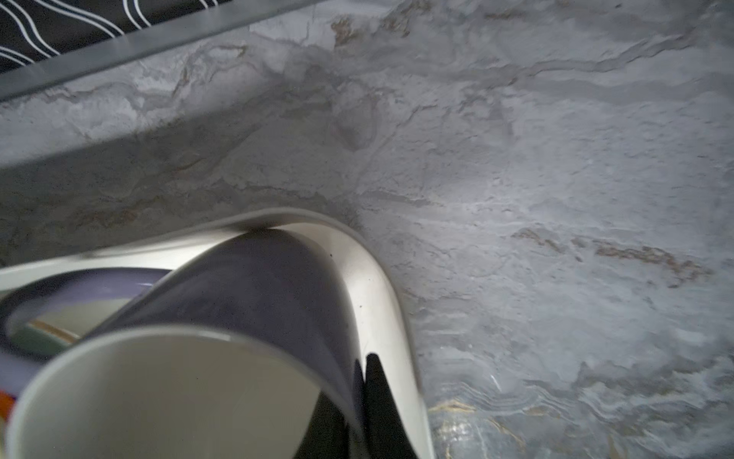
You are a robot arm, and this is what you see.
What distance separates point x=440, y=134 from the camera? Reply in plain English. -> Point x=440, y=134 sits about 0.175 meters away.
Say the depth of point x=513, y=409. Reply in plain English. -> About 0.169 meters.
depth from camera for point x=291, y=202
Reply in plain English. -> About 0.180 meters.
Report the depth value at point x=529, y=140. Reply in plain English. -> Roughly 0.172 meters.
Find the depth of point x=478, y=192. Reply in plain English. -> I'd estimate 0.173 meters.
How far does point x=598, y=262 sit from point x=291, y=202? Reply in plain English. -> Roughly 0.207 meters in a straight line.
